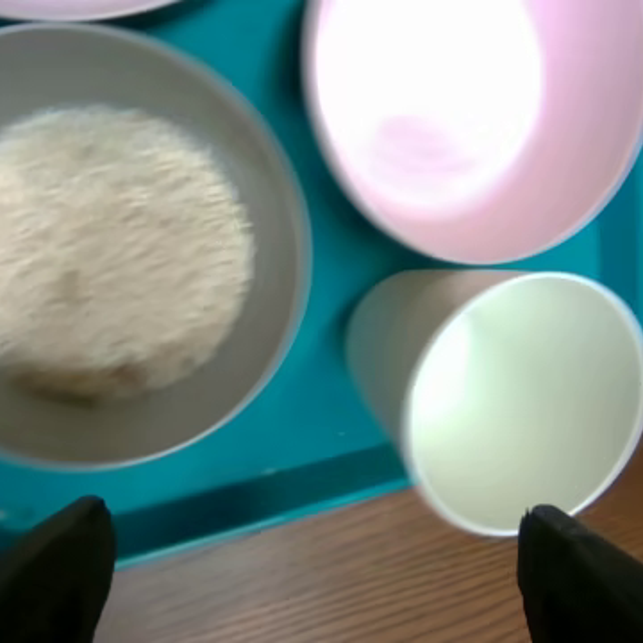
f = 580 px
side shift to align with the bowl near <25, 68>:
Left: 78 mm.
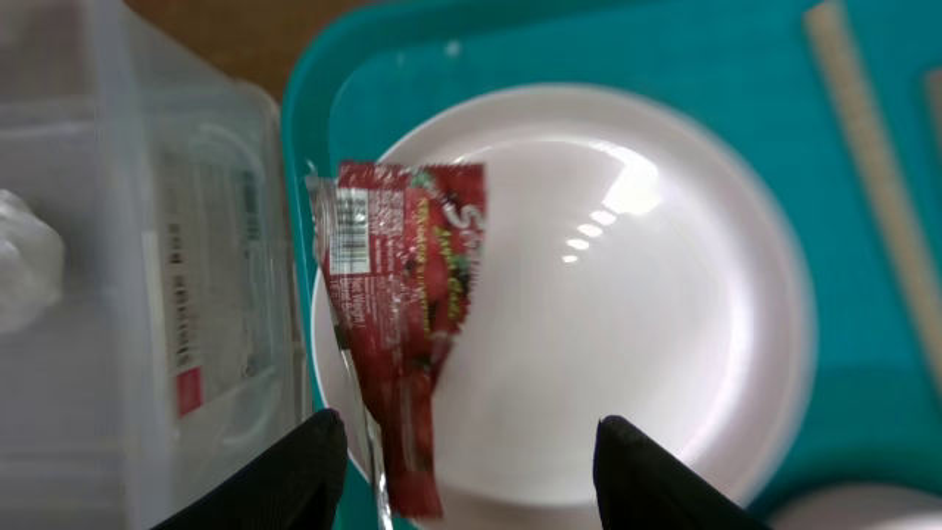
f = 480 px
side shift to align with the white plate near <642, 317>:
Right: 69 mm.
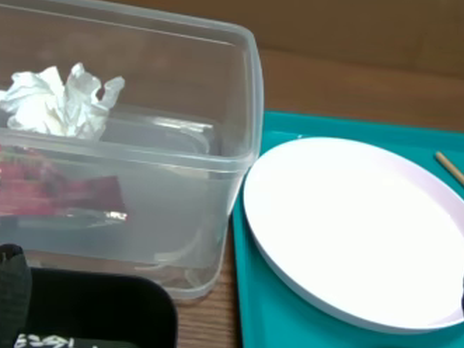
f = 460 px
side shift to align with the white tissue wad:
Left: 139 mm.
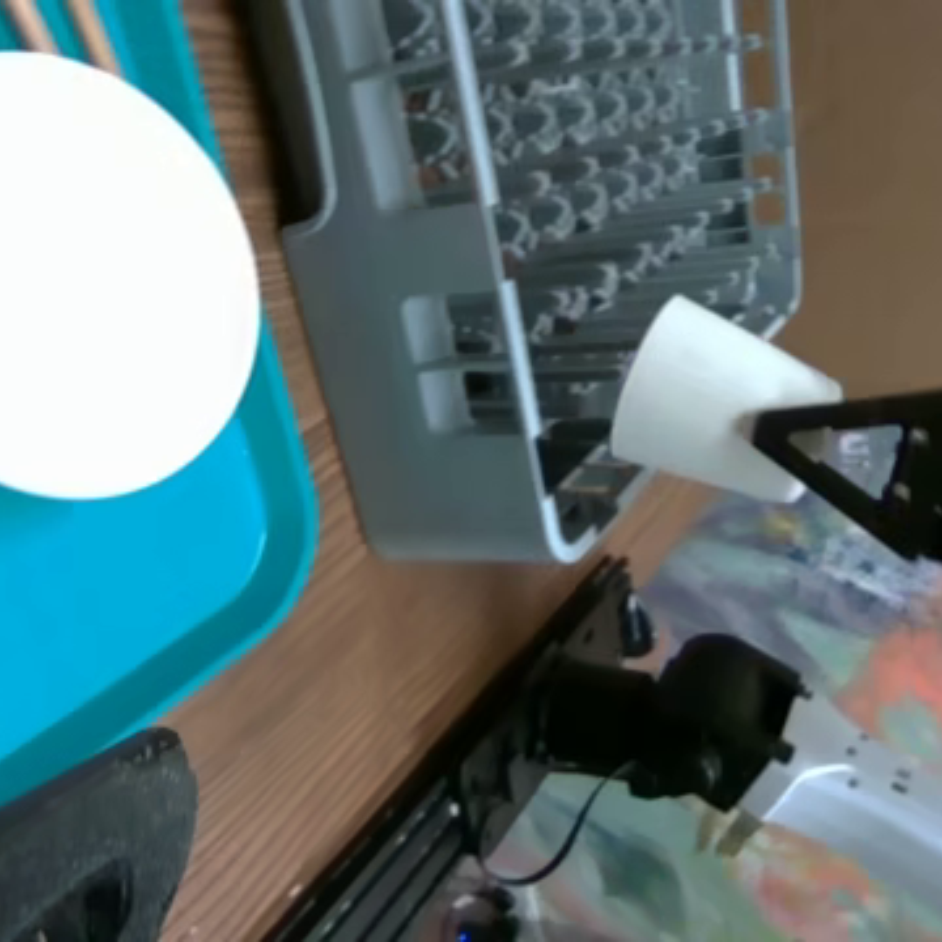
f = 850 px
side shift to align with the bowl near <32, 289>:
Left: 168 mm.
